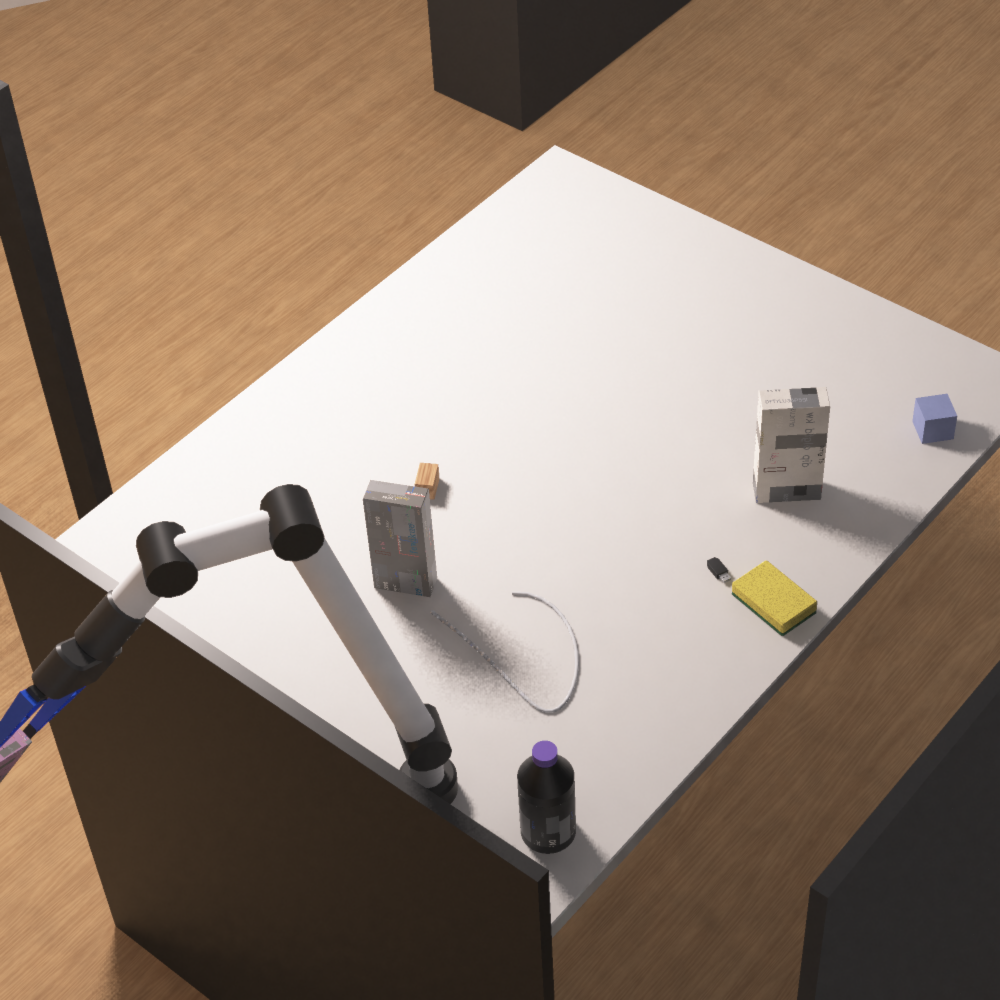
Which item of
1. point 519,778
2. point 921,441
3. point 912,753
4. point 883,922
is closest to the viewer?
point 883,922

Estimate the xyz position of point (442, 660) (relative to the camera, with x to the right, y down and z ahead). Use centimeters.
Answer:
(-7.6, 21.2, 277.6)

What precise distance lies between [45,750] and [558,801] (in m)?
1.625

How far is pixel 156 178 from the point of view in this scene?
4.989 m

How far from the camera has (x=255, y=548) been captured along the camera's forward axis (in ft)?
7.263

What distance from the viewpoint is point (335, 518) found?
296.1cm

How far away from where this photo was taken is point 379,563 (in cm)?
282.6

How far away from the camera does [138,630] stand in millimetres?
2705

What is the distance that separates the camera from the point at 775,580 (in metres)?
2.815

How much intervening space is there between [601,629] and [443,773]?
332mm

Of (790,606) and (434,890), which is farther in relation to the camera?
(790,606)

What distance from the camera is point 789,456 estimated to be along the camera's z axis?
9.448 ft

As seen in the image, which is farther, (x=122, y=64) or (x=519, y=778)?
(x=122, y=64)

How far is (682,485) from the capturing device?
2976 mm

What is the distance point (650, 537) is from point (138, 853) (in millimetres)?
977

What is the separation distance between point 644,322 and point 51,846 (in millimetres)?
1421

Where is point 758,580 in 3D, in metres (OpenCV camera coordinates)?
(0.347, 0.108, 2.816)
